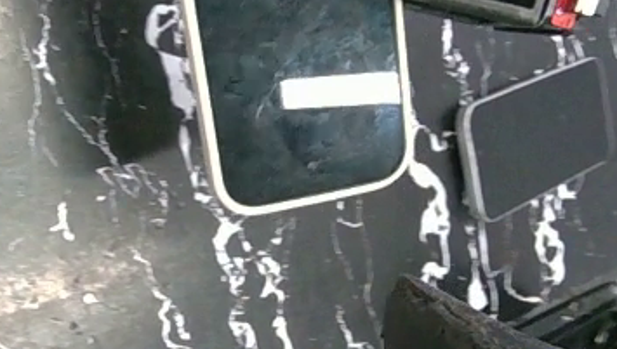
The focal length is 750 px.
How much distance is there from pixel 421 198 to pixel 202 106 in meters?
0.213

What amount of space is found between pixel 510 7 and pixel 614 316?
36.0cm

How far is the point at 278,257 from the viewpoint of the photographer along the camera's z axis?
0.373 meters

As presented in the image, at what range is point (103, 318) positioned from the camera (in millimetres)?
310

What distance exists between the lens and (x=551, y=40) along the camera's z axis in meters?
0.519

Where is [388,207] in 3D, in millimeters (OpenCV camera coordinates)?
(41, 18, 422)

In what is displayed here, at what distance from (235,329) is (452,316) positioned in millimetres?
246

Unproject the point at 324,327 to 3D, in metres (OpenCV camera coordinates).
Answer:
(0.007, 0.079, 0.393)

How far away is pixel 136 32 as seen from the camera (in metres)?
0.322

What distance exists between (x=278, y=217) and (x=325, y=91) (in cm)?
11.6

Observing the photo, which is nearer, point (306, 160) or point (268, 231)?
point (306, 160)

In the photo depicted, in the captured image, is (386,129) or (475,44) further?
(475,44)

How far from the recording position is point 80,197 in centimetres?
30.4

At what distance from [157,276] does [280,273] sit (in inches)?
2.77

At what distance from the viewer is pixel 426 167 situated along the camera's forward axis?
443 mm

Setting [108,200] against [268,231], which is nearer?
[108,200]

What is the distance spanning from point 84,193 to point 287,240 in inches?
4.42

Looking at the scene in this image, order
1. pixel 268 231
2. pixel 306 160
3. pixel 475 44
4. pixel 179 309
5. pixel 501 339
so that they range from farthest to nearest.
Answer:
pixel 475 44
pixel 268 231
pixel 179 309
pixel 306 160
pixel 501 339

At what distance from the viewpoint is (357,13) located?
26.9 cm

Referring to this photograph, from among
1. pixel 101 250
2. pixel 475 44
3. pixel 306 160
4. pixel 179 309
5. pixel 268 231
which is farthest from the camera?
pixel 475 44

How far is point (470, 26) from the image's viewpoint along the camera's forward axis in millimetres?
465

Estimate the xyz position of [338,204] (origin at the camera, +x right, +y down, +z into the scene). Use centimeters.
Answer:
(1.3, 1.6, 39.9)

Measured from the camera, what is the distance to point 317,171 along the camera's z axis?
10.79 inches
